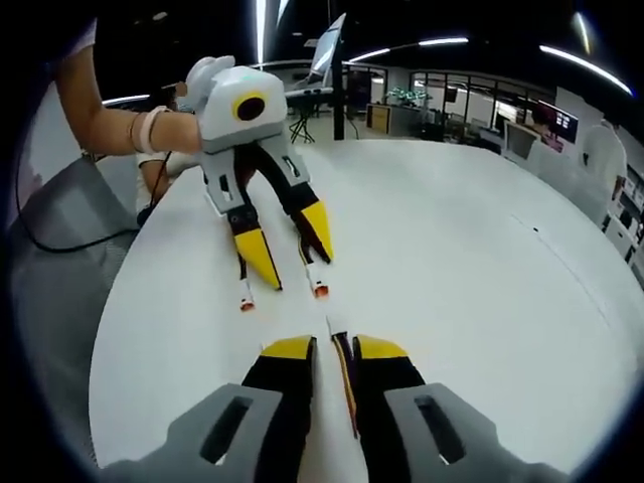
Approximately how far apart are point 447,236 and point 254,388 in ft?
0.723

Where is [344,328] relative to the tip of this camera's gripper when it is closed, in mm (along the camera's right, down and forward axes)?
(-1, 0, 4)

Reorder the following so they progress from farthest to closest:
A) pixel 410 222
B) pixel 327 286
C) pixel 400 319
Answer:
pixel 410 222, pixel 327 286, pixel 400 319

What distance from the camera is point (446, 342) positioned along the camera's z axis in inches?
4.60

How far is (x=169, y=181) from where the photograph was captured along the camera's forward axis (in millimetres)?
599

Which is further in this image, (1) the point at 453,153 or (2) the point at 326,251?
(1) the point at 453,153

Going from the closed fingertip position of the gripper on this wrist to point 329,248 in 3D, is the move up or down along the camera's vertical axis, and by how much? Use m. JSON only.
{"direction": "up", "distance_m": 0.052}

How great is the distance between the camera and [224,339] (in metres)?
0.122

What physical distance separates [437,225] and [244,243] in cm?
20.1

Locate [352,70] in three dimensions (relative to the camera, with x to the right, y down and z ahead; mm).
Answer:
(588, -4426, 4059)

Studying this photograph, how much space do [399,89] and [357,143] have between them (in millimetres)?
5392

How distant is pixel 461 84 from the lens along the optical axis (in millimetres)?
3214

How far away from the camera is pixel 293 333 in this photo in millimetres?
129

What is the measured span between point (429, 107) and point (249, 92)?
5697 mm

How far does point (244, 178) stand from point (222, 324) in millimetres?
129

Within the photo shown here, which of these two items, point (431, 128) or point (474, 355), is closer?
point (474, 355)

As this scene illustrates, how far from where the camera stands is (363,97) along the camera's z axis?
172.86 inches

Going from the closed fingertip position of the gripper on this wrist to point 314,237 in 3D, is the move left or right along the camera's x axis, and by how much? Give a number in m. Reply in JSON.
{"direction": "left", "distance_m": 0.024}

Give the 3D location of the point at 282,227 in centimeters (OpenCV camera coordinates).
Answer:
(-5.0, -1.8, 22.0)

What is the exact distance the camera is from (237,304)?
0.478 ft

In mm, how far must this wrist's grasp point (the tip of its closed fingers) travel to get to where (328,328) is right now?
13

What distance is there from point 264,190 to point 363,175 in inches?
6.29

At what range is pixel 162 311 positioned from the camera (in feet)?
0.436

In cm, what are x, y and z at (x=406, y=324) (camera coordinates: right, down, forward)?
(5.2, 5.5, 13.1)

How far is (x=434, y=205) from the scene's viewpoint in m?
0.258

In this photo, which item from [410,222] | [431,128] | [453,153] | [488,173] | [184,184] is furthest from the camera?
[431,128]

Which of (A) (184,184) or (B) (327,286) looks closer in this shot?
(B) (327,286)
